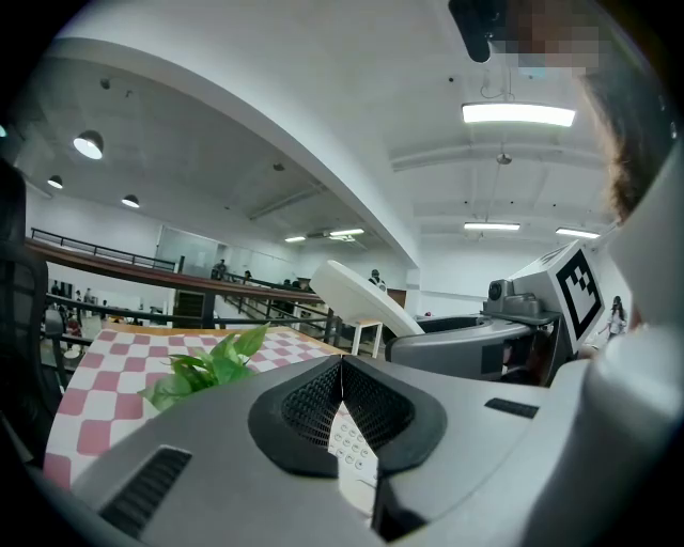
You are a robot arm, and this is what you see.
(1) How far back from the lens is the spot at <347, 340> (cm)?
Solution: Estimated at 325.3 cm.
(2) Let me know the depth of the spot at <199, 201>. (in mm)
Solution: Estimated at 4135 mm.
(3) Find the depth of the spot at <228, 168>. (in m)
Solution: Roughly 3.001 m.
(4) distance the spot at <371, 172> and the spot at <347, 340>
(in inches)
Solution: Looks like 122.0 in.
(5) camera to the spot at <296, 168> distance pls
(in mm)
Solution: Depth: 2822 mm.
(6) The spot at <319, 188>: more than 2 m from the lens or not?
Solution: Yes.
